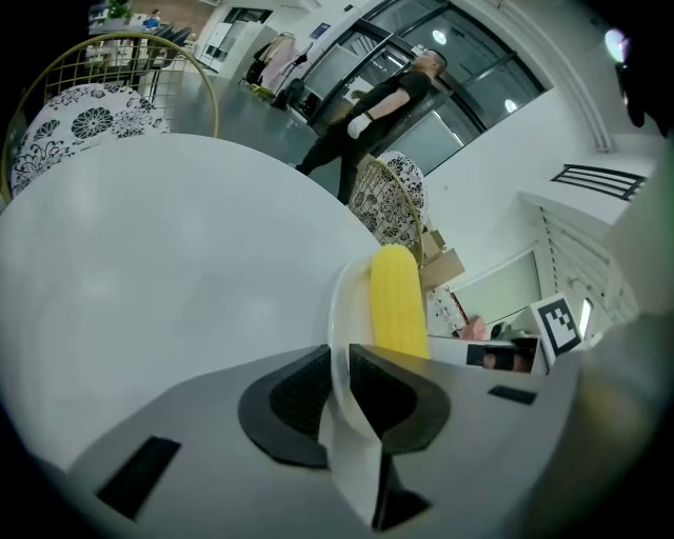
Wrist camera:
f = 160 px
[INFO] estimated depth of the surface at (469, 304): 3.152 m
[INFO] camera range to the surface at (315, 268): 0.168 m
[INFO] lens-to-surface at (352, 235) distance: 0.247 m
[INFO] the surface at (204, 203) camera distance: 0.111 m
